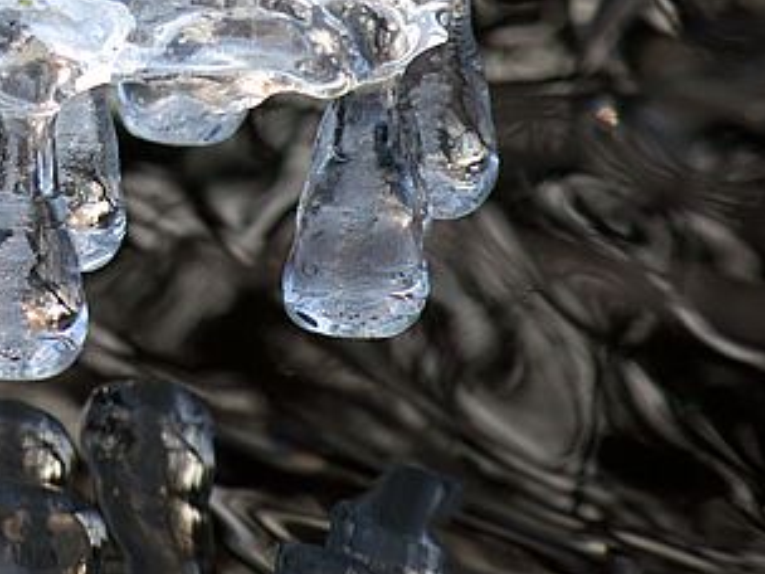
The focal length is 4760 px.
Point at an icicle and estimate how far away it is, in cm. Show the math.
Pixel: (13, 268)
Edge pixels: (6, 378), (26, 112)
Size in pixels = sqrt((26 - 6)**2 + (378 - 112)**2) = 267 px
Actual size ~ 3.2 cm
Distance = focal length * actual size / size in pixels = 4760 * 3.2 / 267 = 57.0 cm
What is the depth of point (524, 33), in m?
0.66
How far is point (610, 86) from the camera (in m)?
0.65
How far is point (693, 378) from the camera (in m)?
0.59
